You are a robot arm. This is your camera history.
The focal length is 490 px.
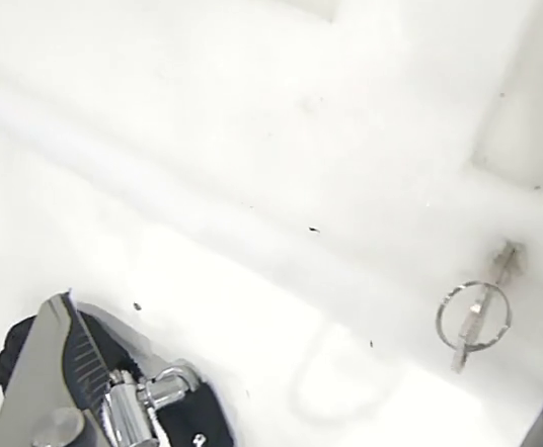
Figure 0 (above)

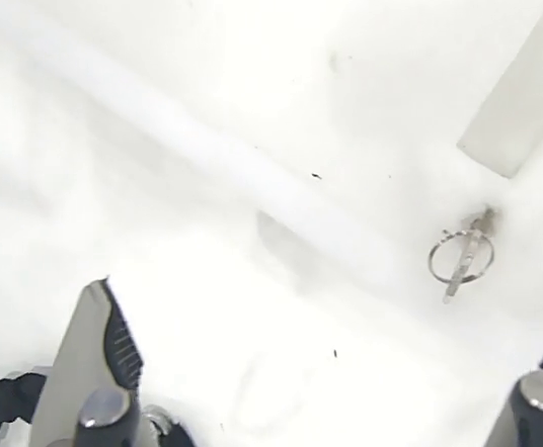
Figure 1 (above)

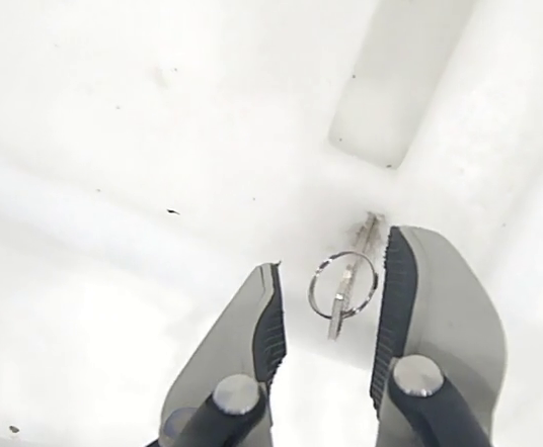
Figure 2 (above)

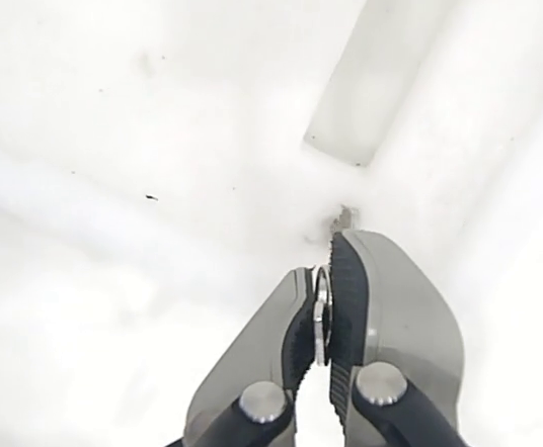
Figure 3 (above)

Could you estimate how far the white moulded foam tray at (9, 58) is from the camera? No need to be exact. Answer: Roughly 7 inches
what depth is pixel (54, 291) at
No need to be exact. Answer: Roughly 8 inches
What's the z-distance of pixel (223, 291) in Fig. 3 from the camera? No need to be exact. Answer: Roughly 8 inches
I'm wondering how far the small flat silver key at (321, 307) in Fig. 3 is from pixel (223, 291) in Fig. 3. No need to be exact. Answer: Roughly 4 inches
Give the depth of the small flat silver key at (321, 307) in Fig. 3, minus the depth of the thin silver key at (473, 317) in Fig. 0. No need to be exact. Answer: -2 inches
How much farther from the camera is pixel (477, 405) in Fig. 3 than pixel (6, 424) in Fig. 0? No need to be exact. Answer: 4 inches
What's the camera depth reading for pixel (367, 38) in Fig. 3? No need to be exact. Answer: Roughly 6 inches
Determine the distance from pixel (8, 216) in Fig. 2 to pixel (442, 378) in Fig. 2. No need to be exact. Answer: Roughly 7 inches
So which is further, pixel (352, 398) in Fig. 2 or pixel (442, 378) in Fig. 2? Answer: Pixel (352, 398) in Fig. 2
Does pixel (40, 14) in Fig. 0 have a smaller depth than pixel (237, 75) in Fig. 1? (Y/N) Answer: N
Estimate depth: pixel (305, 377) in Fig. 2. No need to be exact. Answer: Roughly 8 inches
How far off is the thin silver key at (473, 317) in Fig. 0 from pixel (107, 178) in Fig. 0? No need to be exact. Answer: Roughly 7 inches
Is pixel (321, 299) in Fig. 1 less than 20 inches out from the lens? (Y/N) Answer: Y
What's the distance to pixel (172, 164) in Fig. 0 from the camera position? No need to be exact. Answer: Roughly 9 inches
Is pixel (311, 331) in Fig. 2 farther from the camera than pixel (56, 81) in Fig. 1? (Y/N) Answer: N
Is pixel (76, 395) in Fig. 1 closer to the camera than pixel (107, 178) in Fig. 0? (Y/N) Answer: Y
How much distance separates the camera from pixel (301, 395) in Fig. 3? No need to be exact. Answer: Roughly 9 inches
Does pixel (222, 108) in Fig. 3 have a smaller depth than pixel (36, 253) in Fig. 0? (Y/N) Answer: Y
